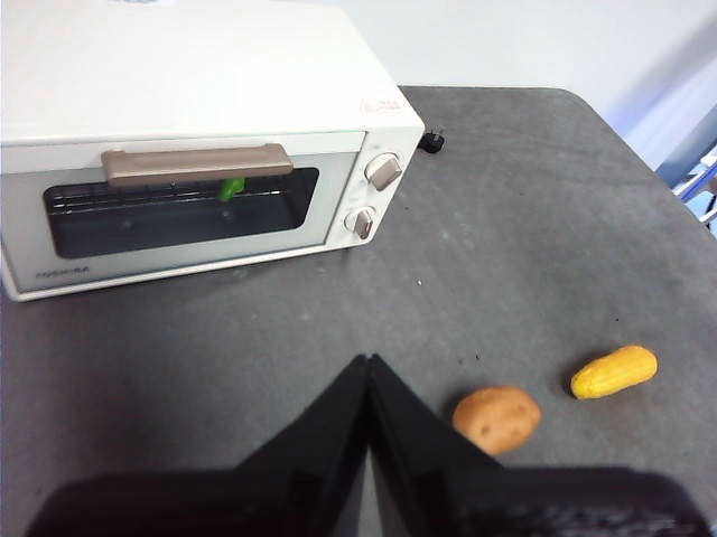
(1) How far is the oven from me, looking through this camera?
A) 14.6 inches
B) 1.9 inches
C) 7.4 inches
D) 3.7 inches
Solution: A) 14.6 inches
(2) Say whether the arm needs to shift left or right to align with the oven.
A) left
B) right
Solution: A) left
